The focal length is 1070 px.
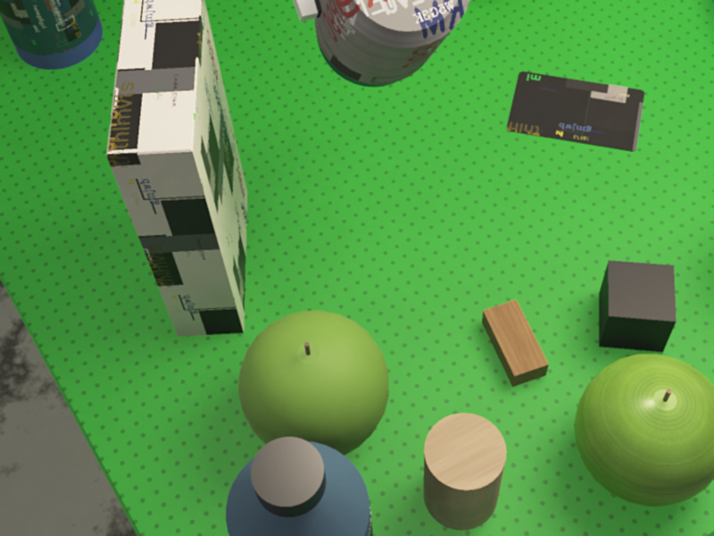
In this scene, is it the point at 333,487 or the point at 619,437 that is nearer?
the point at 333,487

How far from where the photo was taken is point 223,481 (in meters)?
0.591

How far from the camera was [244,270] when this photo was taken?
0.655m

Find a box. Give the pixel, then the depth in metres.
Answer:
[180,163], 0.498 metres

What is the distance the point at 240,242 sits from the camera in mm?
645

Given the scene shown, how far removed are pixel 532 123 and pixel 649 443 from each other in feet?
0.873

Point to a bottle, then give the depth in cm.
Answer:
[298, 493], 43.0 cm

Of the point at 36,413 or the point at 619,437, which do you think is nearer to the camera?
the point at 619,437

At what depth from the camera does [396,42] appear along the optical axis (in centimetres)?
48.6

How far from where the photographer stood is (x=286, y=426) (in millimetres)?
544

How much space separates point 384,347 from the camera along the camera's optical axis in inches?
24.81

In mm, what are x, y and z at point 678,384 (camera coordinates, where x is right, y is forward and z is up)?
(160, 532, -58)

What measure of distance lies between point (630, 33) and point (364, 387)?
1.178 ft

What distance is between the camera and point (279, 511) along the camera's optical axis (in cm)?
43.3

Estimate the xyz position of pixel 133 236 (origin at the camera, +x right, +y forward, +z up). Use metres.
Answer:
(-0.143, 0.681, 0.020)

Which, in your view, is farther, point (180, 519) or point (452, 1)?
point (180, 519)

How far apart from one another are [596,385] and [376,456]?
12.9 cm

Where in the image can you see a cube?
(636, 305)

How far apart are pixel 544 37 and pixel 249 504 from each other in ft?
1.436

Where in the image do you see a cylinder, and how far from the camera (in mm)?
(463, 471), 523 mm

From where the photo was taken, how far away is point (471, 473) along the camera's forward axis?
0.523m
